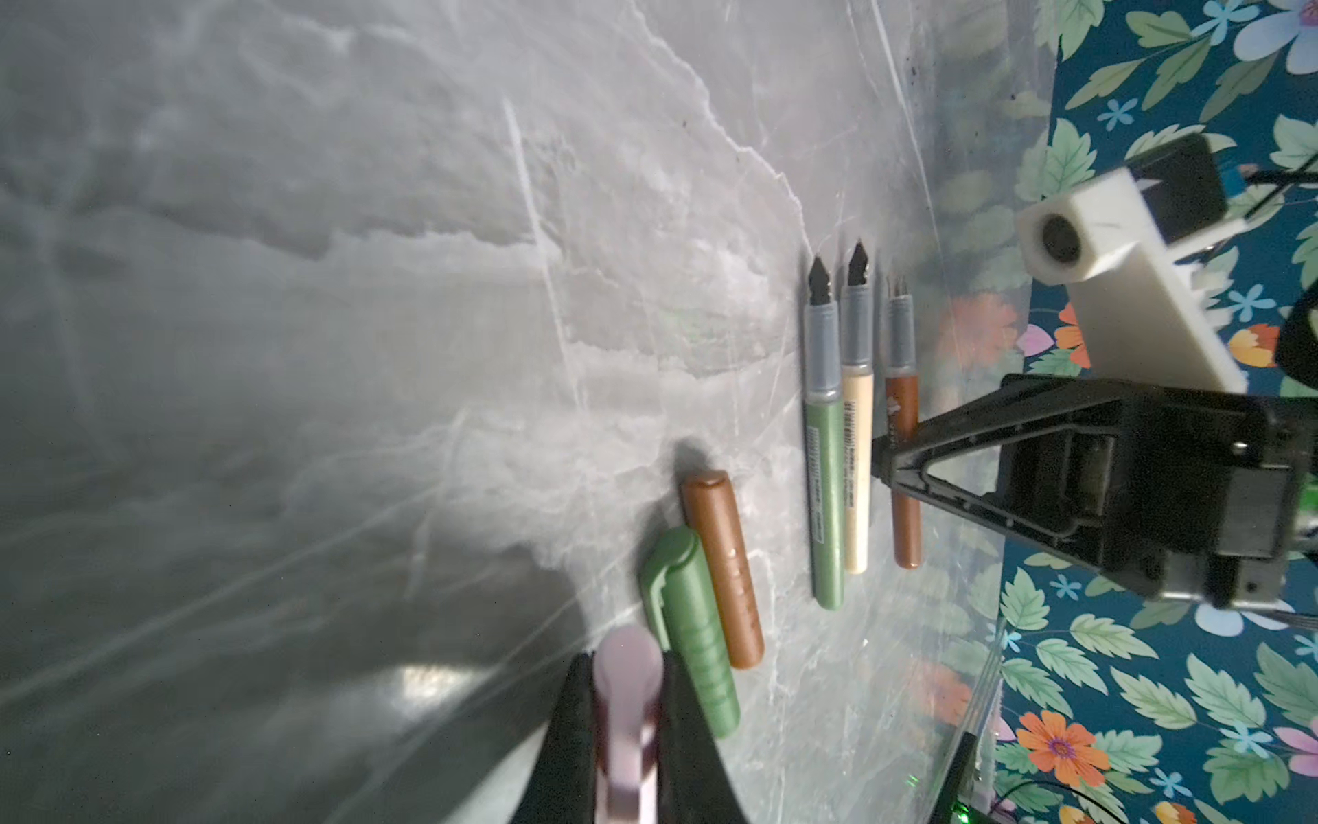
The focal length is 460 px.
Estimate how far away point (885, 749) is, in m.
0.278
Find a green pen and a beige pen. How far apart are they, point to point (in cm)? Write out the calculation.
Green pen: pixel (821, 313), depth: about 14.6 cm
Beige pen: pixel (858, 293), depth: about 16.2 cm
Offset across the image: about 2.2 cm
Depth offset = 16.2 - 14.6 = 1.6 cm
Distance = sqrt(offset across the image^2 + depth offset^2) = sqrt(2.2^2 + 1.6^2) = 2.7 cm
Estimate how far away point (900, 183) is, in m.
0.203
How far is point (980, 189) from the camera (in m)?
0.304
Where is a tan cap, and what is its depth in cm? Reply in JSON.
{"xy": [707, 487], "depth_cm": 11.0}
